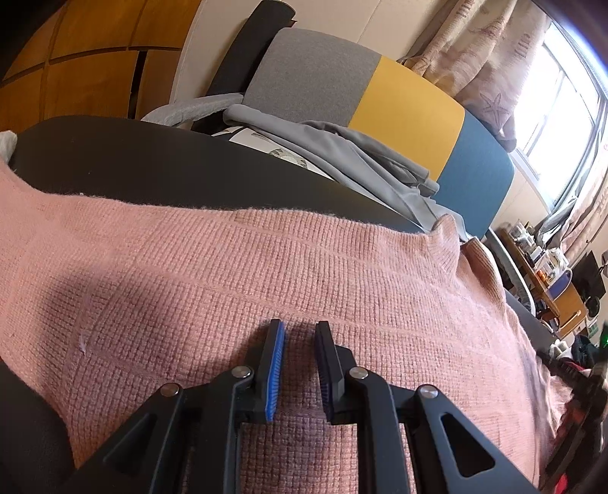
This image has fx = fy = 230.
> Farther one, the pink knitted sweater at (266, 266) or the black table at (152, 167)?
the black table
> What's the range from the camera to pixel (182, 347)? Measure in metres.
0.104 meters
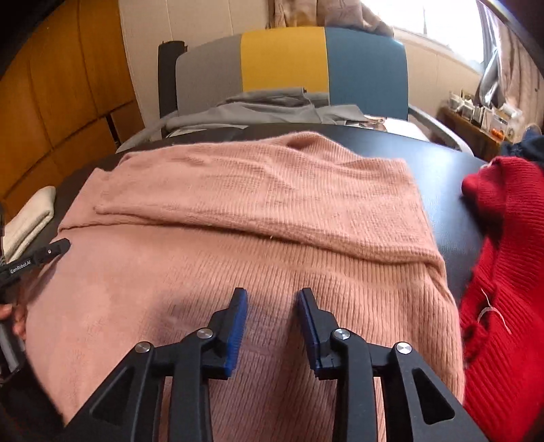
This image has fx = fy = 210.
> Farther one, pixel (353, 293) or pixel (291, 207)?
pixel (291, 207)
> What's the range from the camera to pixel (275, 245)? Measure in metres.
0.148 meters
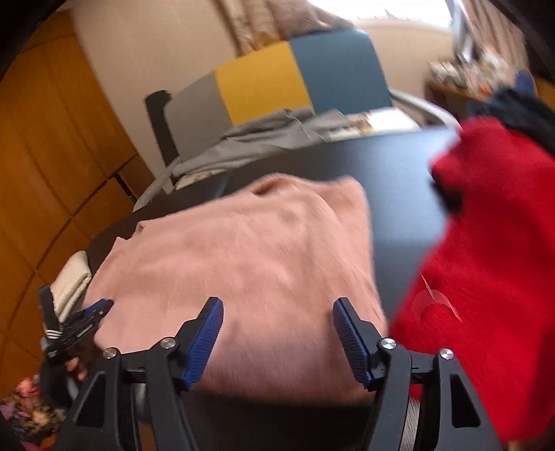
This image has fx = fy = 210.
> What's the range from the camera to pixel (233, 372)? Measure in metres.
0.142 meters
